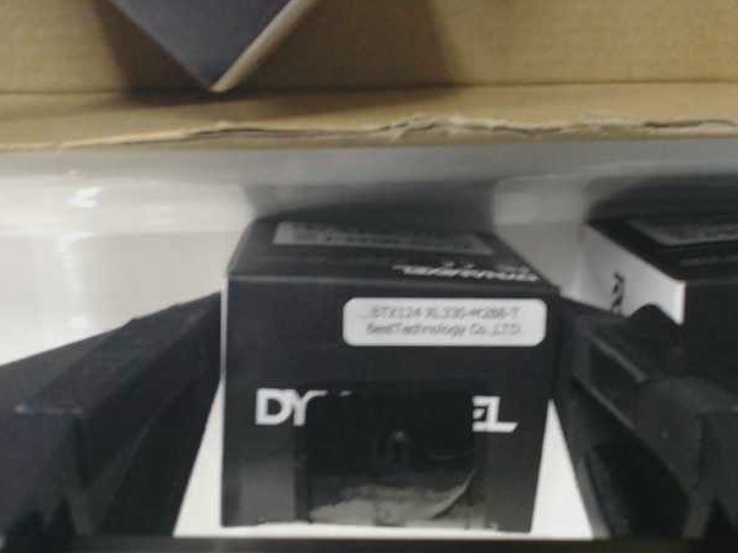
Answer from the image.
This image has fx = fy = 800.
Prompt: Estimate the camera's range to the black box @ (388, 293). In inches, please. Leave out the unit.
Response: 5.2

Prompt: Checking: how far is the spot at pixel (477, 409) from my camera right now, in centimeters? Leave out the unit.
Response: 13.9

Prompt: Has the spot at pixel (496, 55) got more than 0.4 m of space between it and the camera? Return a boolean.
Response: False

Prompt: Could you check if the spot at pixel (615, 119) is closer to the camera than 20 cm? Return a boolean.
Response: True

